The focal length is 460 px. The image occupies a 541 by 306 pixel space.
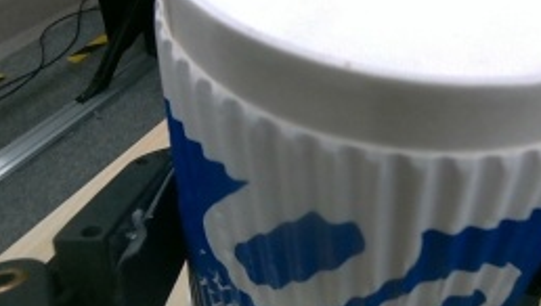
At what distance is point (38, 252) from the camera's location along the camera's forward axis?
495 millimetres

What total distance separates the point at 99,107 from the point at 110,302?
161.2 centimetres

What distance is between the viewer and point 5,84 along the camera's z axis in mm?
1608

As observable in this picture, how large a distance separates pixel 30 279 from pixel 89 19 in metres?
2.057

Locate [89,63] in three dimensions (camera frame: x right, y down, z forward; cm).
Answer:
(-66.7, -33.1, 173.3)

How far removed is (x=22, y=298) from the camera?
64 millimetres

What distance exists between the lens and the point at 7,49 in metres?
1.741

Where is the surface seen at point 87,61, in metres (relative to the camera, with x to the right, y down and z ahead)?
(-0.677, -0.340, 1.738)

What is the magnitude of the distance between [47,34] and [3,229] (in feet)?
2.937

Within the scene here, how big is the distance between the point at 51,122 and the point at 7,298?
5.200 feet

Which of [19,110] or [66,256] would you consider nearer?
[66,256]

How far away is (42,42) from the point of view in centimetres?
178.7

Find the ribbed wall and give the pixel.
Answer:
[386,239]

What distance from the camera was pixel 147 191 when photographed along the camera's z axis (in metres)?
0.081

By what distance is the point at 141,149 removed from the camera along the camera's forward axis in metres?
0.598

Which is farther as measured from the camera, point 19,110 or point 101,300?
point 19,110

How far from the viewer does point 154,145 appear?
60.6cm
